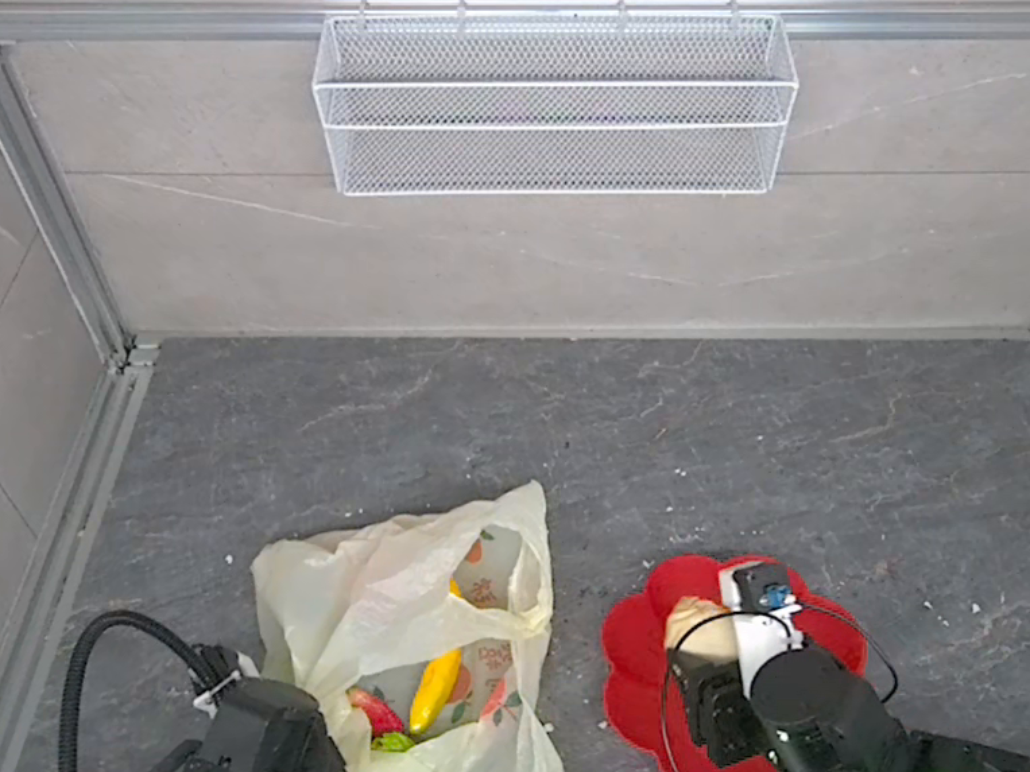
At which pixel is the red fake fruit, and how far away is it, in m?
(383, 720), 0.891 m
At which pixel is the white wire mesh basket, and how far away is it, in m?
(399, 117), 0.952 m
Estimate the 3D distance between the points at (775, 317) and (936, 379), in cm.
20.6
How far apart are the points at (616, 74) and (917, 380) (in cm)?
54.2
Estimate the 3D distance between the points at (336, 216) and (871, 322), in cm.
67.6
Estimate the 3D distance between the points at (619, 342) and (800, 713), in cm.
71.0
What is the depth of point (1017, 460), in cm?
111.4
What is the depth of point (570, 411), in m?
1.160
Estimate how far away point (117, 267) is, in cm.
117.6
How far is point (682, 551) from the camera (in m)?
1.047
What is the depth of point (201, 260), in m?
1.163
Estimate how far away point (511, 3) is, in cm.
92.0
